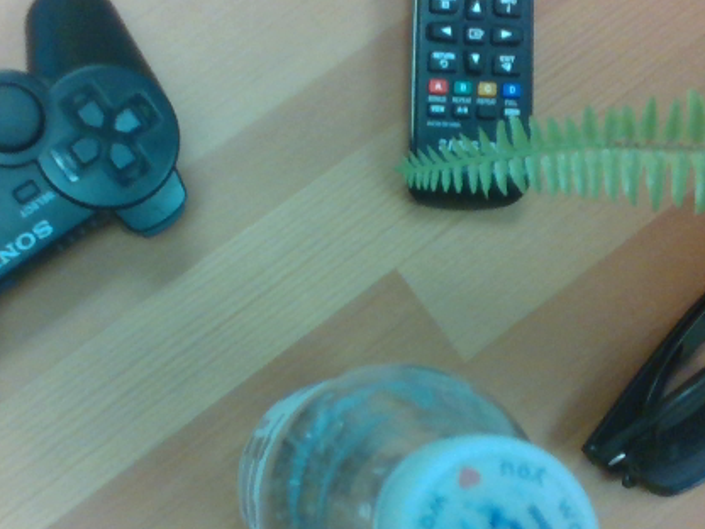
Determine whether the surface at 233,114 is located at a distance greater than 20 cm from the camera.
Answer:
Yes.
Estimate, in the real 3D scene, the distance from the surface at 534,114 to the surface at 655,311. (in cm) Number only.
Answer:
9.1
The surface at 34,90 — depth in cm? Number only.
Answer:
32.0
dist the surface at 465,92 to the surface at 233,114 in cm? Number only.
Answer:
8.8
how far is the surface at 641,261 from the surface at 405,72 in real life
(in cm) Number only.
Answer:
11.9
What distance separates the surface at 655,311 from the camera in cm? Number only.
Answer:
41.2
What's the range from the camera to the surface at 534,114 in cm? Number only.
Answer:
41.9
